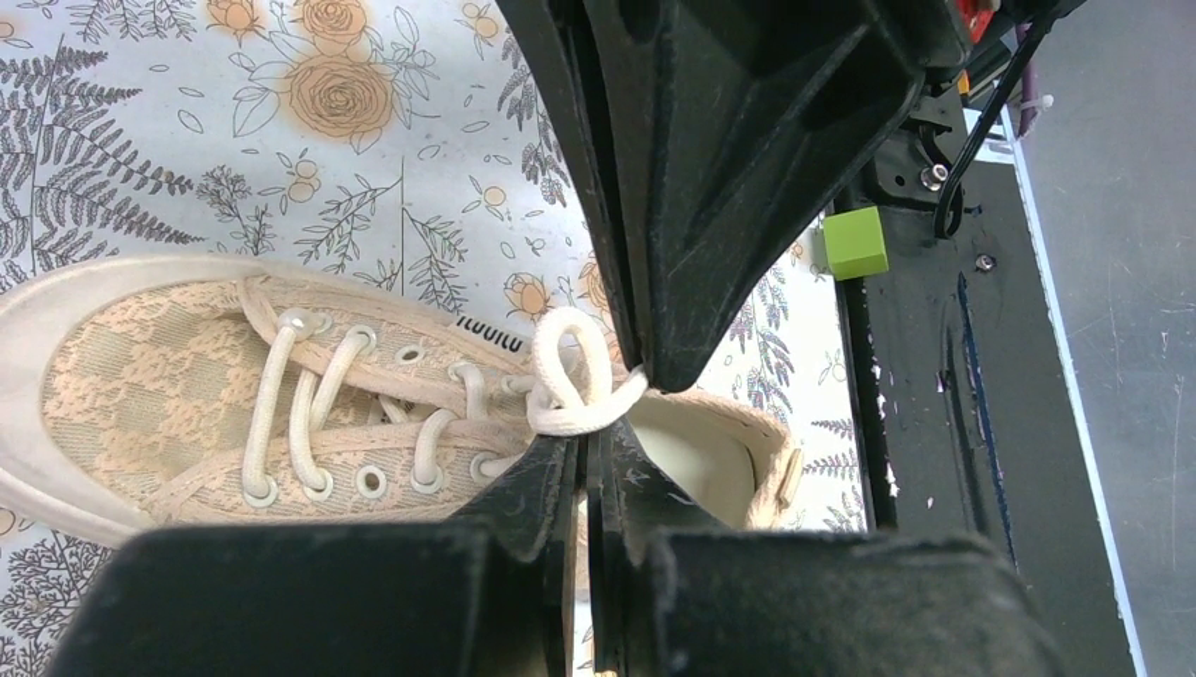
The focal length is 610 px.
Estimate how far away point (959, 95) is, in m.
0.358
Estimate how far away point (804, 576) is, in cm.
3.2
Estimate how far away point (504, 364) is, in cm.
18.1
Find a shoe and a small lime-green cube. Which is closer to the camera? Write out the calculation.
Shoe: pixel (234, 388), depth ≈ 18.6 cm
Small lime-green cube: pixel (858, 257), depth ≈ 28.8 cm
Compare the depths: 18.6 < 28.8
Closer to the camera: shoe
